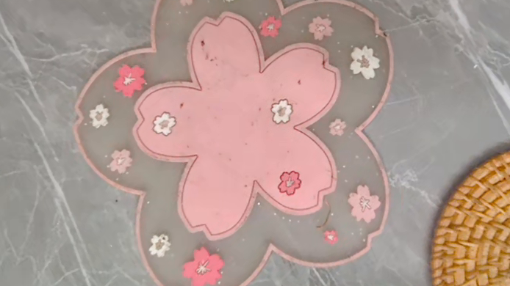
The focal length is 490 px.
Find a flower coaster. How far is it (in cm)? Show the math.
Location: (220, 119)
Edge pixels: (89, 163), (390, 76)
Size in the image = sqrt((390 - 89)^2 + (163 - 76)^2) = 313 px
Real size: about 15.0 cm
Distance from the camera = focal length * real size / size in the image = 490 * 15.0 / 313 = 23.5 cm
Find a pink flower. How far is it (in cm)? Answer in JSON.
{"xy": [362, 201], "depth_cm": 23.2}
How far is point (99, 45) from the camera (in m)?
0.244
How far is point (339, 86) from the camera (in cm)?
23.8
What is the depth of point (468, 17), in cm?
24.1
